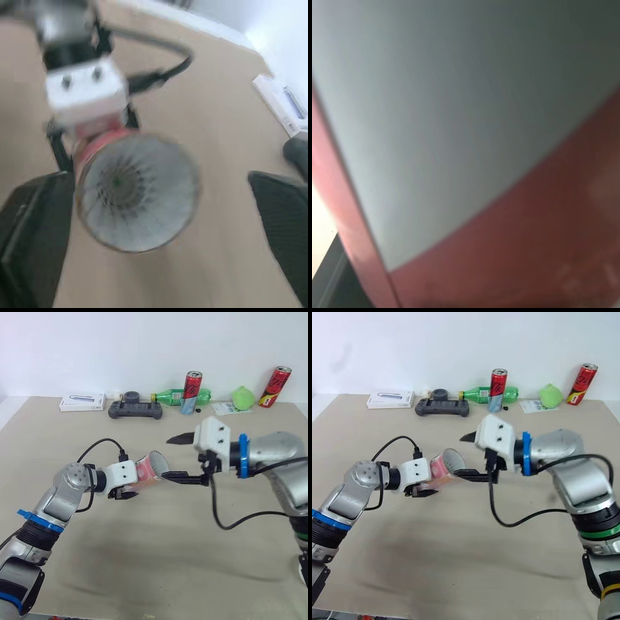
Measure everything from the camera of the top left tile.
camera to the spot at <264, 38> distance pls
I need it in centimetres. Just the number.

83.8

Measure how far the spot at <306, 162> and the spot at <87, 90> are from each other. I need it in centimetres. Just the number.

49.6

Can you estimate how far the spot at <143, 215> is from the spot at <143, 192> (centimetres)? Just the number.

1.5

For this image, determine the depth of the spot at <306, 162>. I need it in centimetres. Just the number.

51.1

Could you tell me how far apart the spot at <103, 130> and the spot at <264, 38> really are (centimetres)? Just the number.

85.2

